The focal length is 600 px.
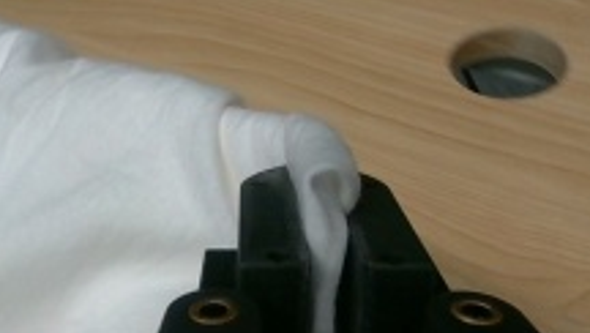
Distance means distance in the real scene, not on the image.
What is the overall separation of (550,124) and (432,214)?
0.07 meters

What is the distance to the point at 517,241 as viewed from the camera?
217 millimetres

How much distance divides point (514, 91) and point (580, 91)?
0.03 metres

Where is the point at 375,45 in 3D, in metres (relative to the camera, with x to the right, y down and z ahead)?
(0.040, -0.061, 0.305)

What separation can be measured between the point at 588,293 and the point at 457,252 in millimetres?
43

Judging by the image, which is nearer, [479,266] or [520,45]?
[479,266]

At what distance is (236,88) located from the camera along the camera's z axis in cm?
29.7

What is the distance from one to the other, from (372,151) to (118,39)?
17.4cm

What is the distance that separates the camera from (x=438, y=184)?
0.24m

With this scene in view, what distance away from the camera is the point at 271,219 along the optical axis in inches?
3.46

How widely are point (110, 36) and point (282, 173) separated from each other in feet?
0.89

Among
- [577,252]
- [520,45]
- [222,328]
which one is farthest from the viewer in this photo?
[520,45]

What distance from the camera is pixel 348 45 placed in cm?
30.9

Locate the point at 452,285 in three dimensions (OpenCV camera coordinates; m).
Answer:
(0.054, 0.041, 0.208)

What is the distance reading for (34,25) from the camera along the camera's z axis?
1.199ft

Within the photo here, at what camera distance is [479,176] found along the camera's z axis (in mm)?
240

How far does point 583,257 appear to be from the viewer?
0.21m

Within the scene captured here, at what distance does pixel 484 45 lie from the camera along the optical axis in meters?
0.30

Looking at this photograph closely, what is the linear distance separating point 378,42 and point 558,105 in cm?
9.1

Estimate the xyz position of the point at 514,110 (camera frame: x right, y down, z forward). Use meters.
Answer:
(0.093, -0.023, 0.261)

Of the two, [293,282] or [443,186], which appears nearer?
[293,282]

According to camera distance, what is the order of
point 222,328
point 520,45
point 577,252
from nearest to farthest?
point 222,328 < point 577,252 < point 520,45
